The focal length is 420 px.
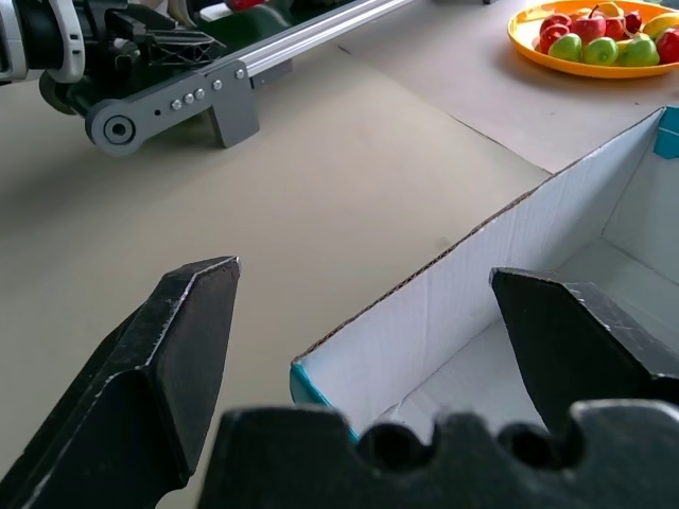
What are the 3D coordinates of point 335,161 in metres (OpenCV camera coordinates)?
(0.001, -0.074, 0.341)

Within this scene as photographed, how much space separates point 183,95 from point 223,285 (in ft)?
0.90

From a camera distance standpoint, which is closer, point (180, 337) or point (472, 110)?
point (180, 337)

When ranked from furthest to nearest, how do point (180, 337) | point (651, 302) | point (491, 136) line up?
point (491, 136) → point (651, 302) → point (180, 337)

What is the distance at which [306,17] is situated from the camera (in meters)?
0.40

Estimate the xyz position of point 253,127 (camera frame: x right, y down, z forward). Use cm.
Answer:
(-7.3, -11.3, 37.9)

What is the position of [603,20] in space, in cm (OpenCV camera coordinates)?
(26.6, -23.0, 41.3)

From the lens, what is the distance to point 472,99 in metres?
0.39

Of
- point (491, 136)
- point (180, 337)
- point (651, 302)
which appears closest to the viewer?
point (180, 337)

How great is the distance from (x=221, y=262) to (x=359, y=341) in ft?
0.24

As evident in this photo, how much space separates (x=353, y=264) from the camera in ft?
0.85

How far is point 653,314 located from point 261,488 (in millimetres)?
264

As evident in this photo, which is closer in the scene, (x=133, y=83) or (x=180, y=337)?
(x=180, y=337)

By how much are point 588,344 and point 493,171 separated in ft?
0.88

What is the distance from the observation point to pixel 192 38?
0.31 m

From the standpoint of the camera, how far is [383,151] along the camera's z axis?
1.136 feet

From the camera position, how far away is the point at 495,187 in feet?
0.99

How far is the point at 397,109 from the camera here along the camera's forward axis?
15.24 inches

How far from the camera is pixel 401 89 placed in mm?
411

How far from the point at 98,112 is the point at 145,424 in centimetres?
27.3

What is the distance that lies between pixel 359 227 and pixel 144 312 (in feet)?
0.73

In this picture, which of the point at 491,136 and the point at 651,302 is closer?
the point at 651,302

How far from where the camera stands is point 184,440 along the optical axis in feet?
0.21
